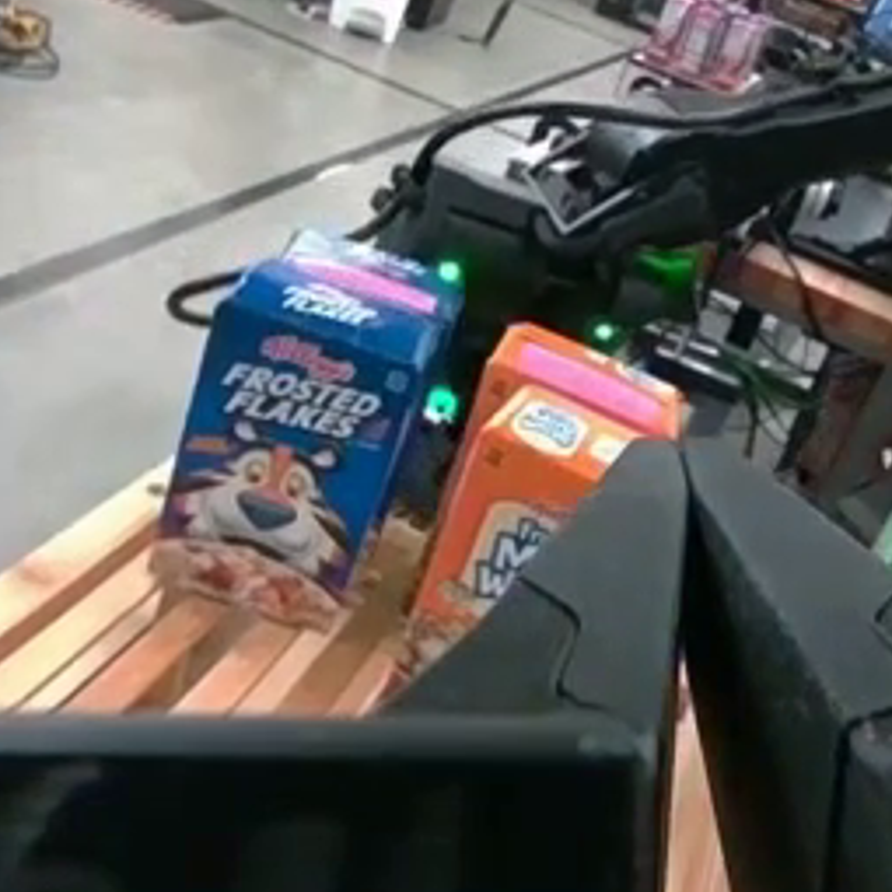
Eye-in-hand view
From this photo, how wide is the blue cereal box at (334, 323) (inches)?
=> 2.9 inches.
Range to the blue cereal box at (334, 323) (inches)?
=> 15.3 inches.
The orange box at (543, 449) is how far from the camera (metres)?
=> 0.365 metres.
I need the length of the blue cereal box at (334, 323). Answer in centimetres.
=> 14.0 centimetres.
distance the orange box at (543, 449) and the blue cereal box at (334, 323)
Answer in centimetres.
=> 8.6 centimetres.
